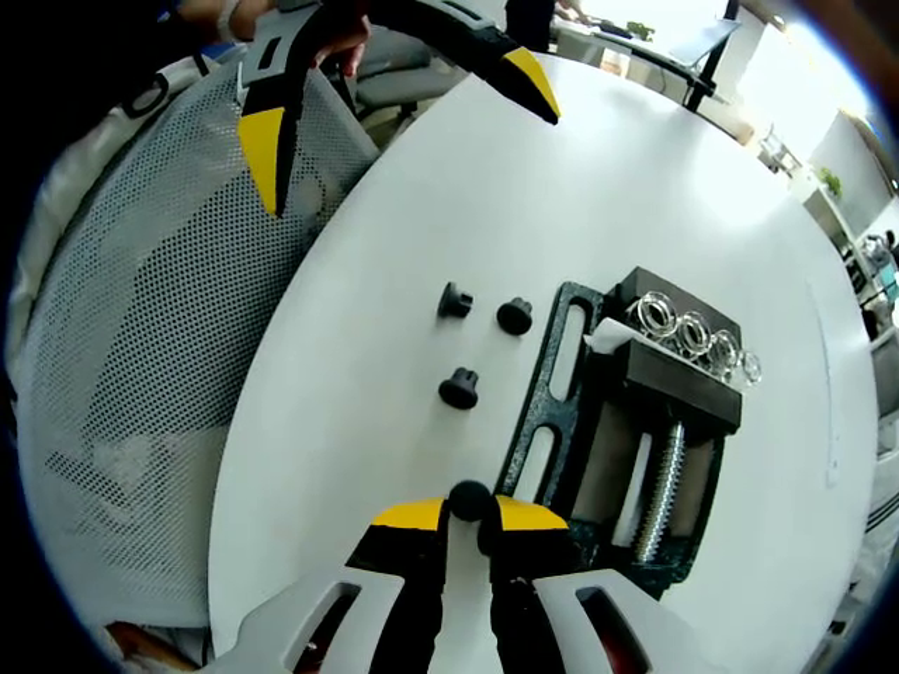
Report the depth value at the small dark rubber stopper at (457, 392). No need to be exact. 14 cm
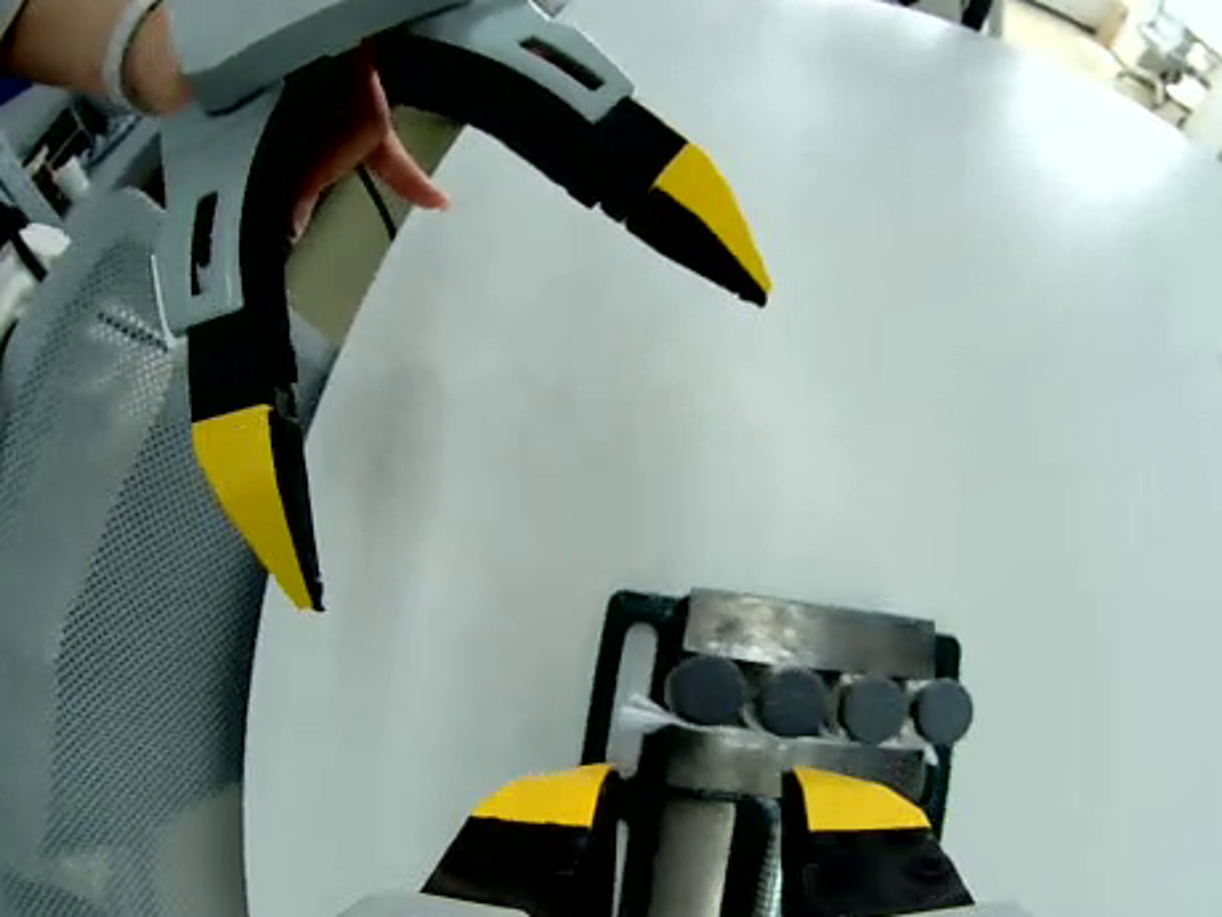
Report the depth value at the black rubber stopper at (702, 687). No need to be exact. 14 cm
